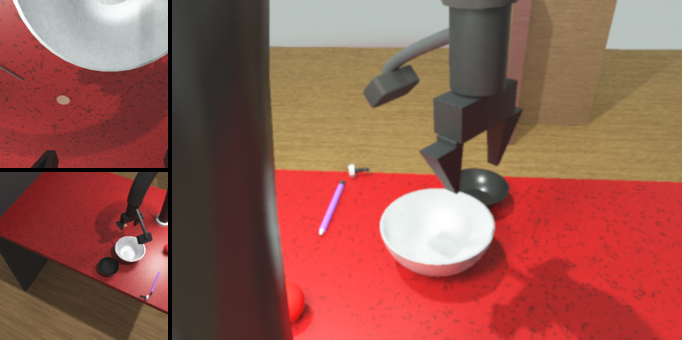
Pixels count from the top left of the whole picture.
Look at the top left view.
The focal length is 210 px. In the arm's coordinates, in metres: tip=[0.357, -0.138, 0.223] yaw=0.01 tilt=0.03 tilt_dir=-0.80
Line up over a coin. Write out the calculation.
Coin: at (63, 99)
Going straight down, the gripper lands at: (108, 37)
Error right in the image ≈ -0.071 m
Error up in the image ≈ -0.120 m
Image right, in the arm's axes = (cos(yaw), sin(yaw)) = (cos(0.01), sin(0.01)) = (1.000, 0.010)
Image up, in the arm's axes = (-sin(yaw), cos(yaw)) = (-0.010, 1.000)
Move = error right × image right + error up × image up = -0.071 × (1.000, 0.010) + (-0.120) × (-0.010, 1.000) = (-0.070, -0.121) m
New position = tip + move = (0.357, -0.138) + (-0.070, -0.121) = (0.287, -0.259) m
Distance to move = √((-0.070)² + (-0.121)²) = 0.140 m
Lined up before the move (within 0.02 m)? 0.140 ≥ 0.02, so no
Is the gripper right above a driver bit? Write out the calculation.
Driver bit: at (11, 73)
Going straight down, the gripper lands at: (108, 37)
Error right in the image ≈ -0.131 m
Error up in the image ≈ -0.065 m
Image right, in the arm's axes = (cos(yaw), sin(yaw)) = (cos(0.01), sin(0.01)) = (1.000, 0.010)
Image up, in the arm's axes = (-sin(yaw), cos(yaw)) = (-0.010, 1.000)
Move = error right × image right + error up × image up = -0.131 × (1.000, 0.010) + (-0.065) × (-0.010, 1.000) = (-0.130, -0.066) m
New position = tip + move = (0.357, -0.138) + (-0.130, -0.066) = (0.227, -0.204) m
Distance to move = √((-0.130)² + (-0.066)²) = 0.146 m
Lined up (within 0.02 m)? 0.146 ≥ 0.02, so no
